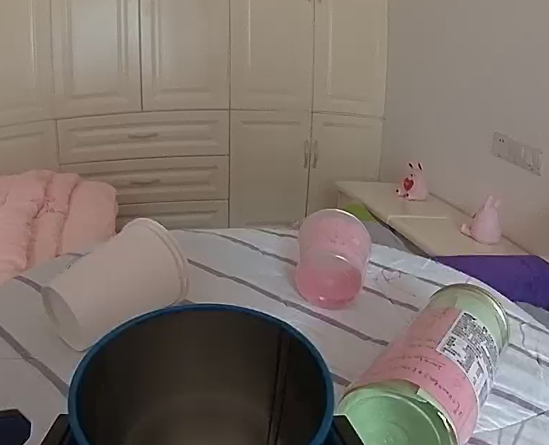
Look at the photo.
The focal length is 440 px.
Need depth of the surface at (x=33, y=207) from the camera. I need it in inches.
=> 44 in, roughly.
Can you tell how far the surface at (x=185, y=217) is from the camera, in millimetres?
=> Roughly 2068 mm.
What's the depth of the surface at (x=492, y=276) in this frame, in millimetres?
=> Maybe 803 mm.
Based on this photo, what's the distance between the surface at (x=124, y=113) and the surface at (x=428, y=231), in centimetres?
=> Around 135 cm.
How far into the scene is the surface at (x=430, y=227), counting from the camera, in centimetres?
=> Approximately 140 cm.
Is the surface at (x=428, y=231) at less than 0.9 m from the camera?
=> no
